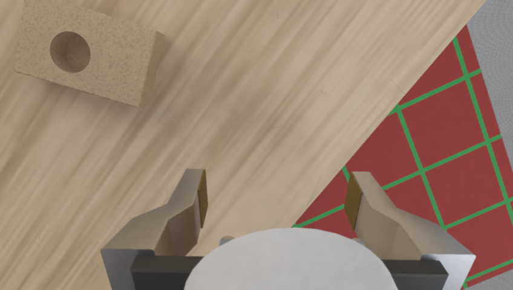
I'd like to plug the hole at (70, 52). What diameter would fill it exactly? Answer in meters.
0.02
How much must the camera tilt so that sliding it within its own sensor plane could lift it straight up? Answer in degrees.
78
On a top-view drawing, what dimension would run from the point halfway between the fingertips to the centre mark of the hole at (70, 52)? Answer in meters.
0.12
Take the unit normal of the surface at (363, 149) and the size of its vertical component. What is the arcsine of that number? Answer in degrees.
89
